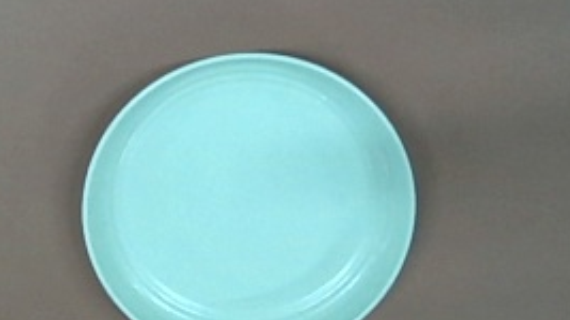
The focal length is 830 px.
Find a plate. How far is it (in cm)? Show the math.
Position in the image: (250, 184)
Edges: (84, 208), (415, 208)
Apparent span = 415 - 84 = 331 px
Physical span ≈ 19.9 cm
Distance from the camera = focal length · physical span / apparent span = 830 · 19.9 / 331 = 49.9 cm
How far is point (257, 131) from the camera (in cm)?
50.0
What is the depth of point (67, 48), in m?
0.488
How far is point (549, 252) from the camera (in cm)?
53.0
